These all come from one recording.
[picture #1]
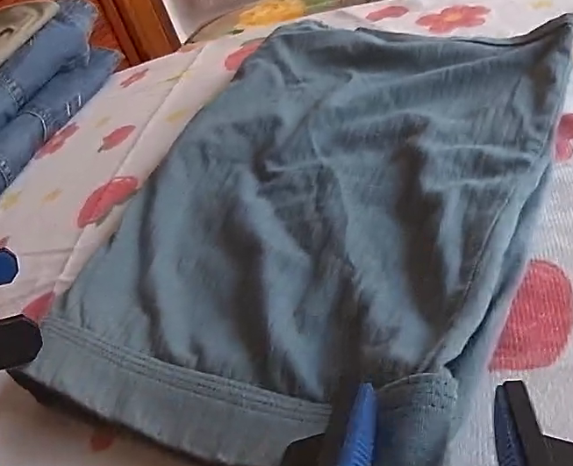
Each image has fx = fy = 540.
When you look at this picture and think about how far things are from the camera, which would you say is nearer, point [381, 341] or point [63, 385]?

point [381, 341]

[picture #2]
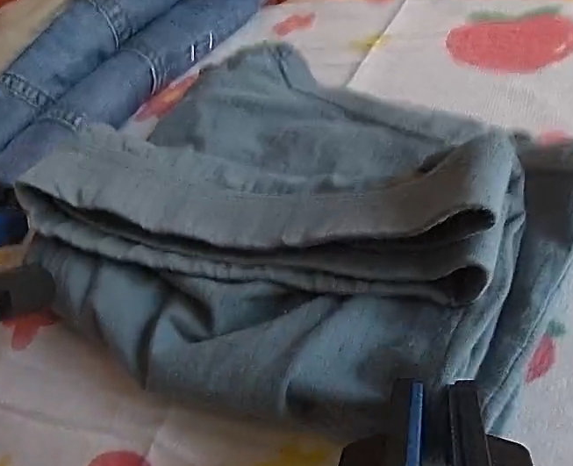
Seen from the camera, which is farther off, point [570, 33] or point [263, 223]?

point [570, 33]

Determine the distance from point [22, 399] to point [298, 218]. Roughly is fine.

0.15 metres

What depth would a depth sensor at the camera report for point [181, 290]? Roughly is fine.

0.19 metres

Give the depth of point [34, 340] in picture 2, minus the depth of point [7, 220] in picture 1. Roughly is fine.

-0.17 metres

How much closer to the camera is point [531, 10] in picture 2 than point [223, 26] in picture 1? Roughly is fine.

1.19 metres

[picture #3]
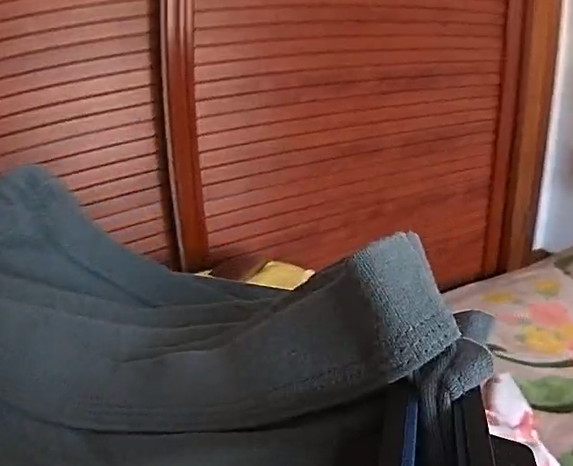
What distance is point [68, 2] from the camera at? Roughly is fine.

0.68 metres

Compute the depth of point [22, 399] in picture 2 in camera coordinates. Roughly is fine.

0.22 metres

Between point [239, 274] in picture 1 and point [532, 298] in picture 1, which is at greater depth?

point [239, 274] in picture 1

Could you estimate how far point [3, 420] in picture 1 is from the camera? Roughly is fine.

0.24 metres

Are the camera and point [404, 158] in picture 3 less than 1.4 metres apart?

yes

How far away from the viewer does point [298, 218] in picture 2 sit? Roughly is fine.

0.17 metres

